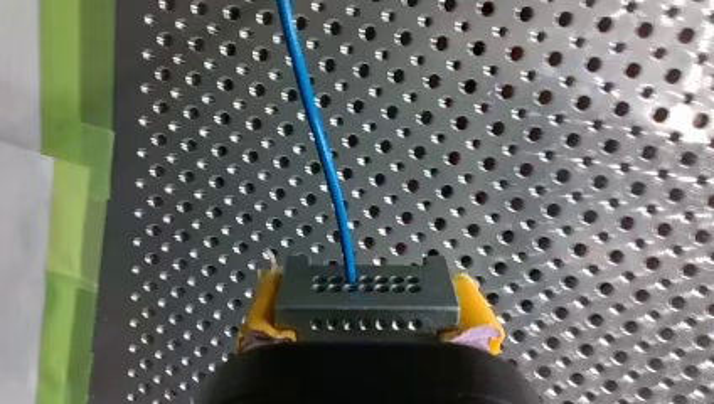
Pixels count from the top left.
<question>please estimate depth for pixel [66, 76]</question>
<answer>0.319 metres from the camera.</answer>
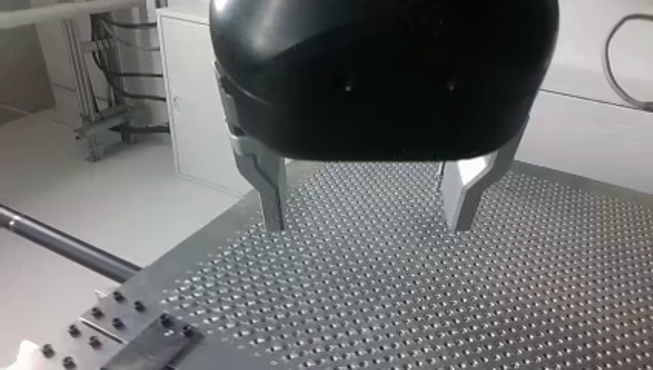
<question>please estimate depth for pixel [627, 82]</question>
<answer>1.141 metres from the camera.</answer>
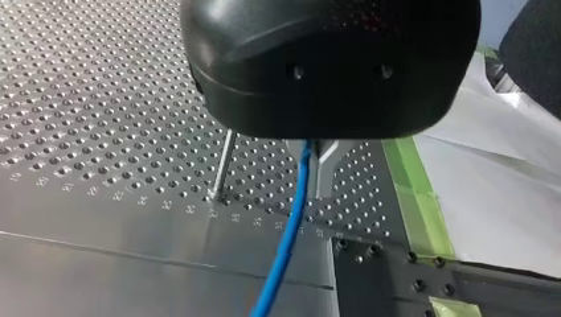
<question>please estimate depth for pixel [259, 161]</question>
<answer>0.424 metres from the camera.</answer>
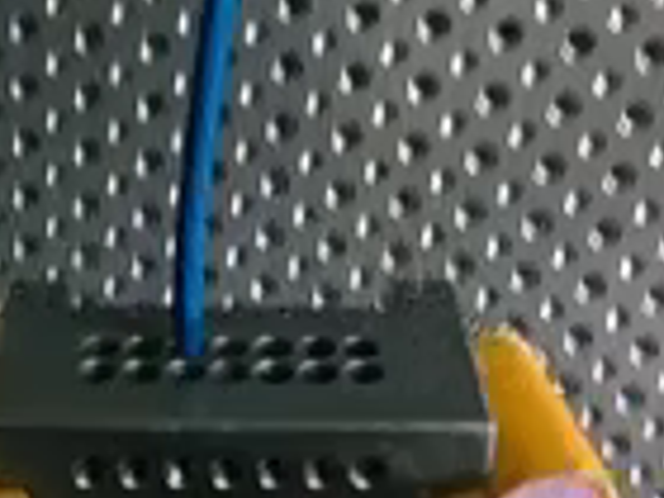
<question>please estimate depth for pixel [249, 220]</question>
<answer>0.450 metres from the camera.</answer>
